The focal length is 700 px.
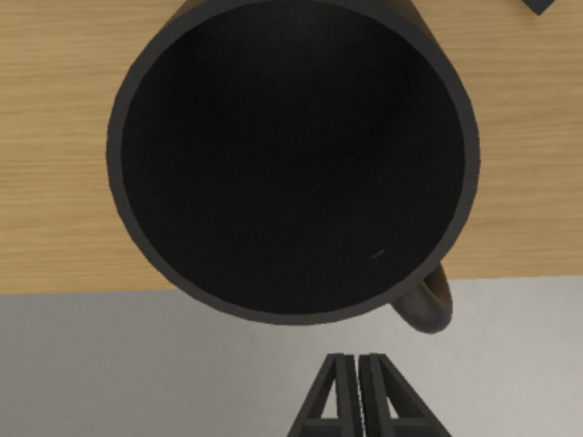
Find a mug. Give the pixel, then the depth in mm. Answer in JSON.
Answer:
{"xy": [297, 140], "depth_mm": 240}

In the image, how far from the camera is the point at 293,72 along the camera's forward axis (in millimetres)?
229

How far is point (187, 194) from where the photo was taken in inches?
7.01

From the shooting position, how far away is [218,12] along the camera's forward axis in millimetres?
125

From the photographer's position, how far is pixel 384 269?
160 millimetres
